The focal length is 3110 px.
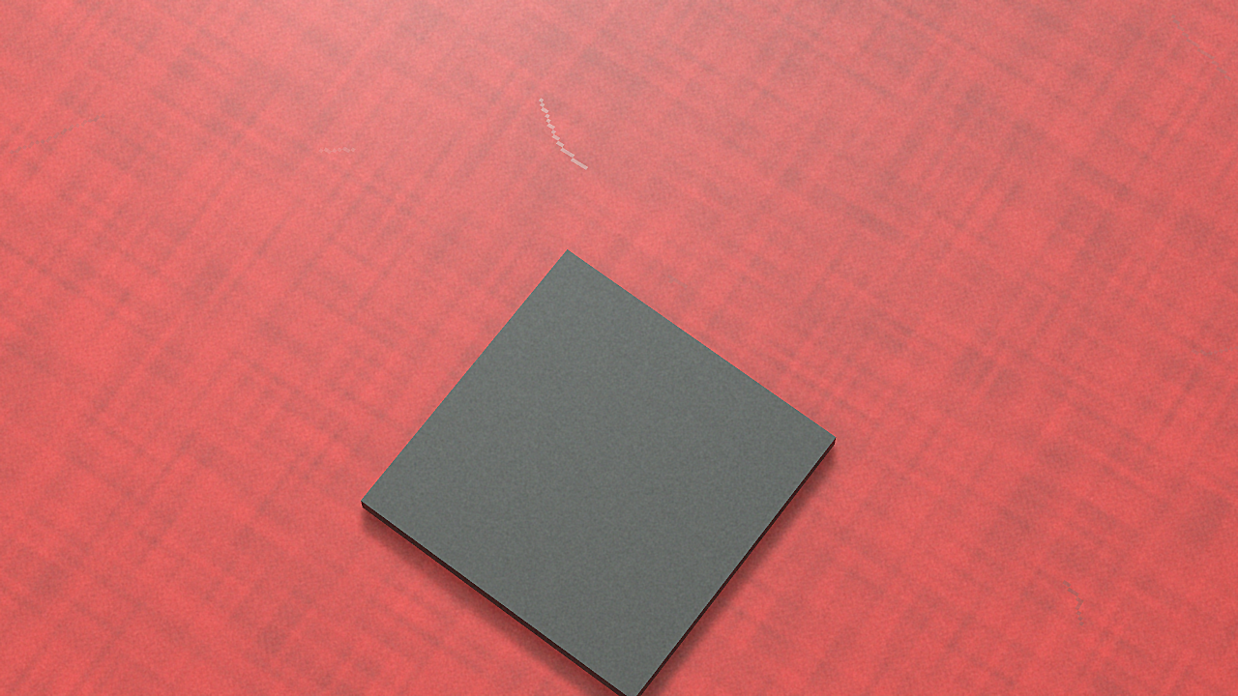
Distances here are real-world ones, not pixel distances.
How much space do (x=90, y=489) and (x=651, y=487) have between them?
9.5 centimetres

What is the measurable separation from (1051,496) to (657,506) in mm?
67

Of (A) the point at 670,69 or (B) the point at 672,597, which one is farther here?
(A) the point at 670,69

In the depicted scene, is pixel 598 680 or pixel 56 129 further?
pixel 56 129

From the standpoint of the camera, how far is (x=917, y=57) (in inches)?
21.75

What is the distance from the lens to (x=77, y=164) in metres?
0.55

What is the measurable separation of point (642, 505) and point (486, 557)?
2.7cm

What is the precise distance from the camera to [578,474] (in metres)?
0.52

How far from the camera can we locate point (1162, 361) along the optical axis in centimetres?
53.2

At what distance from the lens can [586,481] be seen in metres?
0.52

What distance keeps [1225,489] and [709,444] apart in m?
0.09

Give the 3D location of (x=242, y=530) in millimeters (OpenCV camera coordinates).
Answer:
(-63, 31, 521)

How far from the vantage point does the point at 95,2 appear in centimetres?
55.6

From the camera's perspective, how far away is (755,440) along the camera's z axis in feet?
1.72

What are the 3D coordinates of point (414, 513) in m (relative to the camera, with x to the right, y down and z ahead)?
(-0.034, 0.028, 0.518)

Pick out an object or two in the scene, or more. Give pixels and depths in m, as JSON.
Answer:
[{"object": "tile", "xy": [599, 475], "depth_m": 0.521}]

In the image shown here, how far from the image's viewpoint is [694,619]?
1.679 ft
